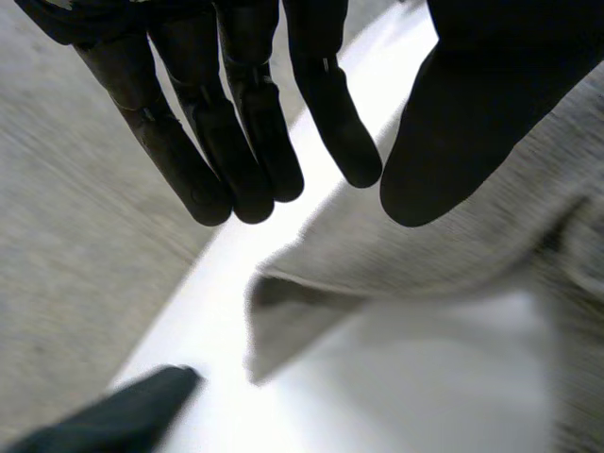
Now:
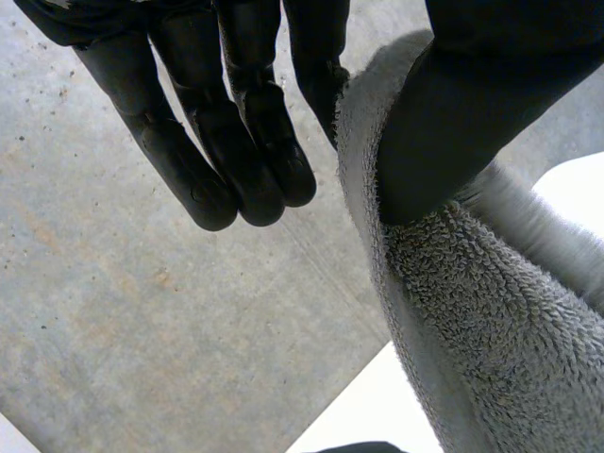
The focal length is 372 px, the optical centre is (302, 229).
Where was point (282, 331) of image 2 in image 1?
[15, 275]
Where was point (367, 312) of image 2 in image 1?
[159, 225]
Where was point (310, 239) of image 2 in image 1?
[38, 131]
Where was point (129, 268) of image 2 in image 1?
out of view
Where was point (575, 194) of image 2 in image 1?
[374, 44]
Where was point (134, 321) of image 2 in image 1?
out of view
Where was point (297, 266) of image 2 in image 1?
[22, 174]
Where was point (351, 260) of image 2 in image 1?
[117, 157]
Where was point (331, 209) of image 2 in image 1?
[66, 88]
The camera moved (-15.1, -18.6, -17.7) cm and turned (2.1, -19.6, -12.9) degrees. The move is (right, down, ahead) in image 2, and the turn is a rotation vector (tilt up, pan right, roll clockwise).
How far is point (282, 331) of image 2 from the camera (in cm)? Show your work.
Same point in image 1: (15, 275)
Lens distortion: small
With the camera's turn undone = (15, 275) rotated by (-2.1, 19.6, 12.9) degrees = (176, 238)
Shift in x = 176 - 282 = -106 px
Pixels from centre = 176 - 302 = -126 px
Depth = (focal length * move right - pixels from centre * move ahead) / shift = (372 * (-15.1) - (-126) * (-17.7)) / (-106) = (-5617.2 - 2230.2) / (-106) = -7847.4 / (-106) = 74.0 cm
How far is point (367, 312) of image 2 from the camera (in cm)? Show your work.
Same point in image 1: (159, 225)
Lens distortion: small
With the camera's turn undone = (159, 225) rotated by (-2.1, 19.6, 12.9) degrees = (294, 223)
Shift in y = 223 - 312 = -89 px
Pixels from centre = 223 - 229 = -6 px
Depth = (focal length * move down - pixels from centre * move ahead) / shift = (372 * (-18.6) - (-6) * (-17.7)) / (-89) = (-6919.2 - 106.2) / (-89) = -7025.4 / (-89) = 78.9 cm
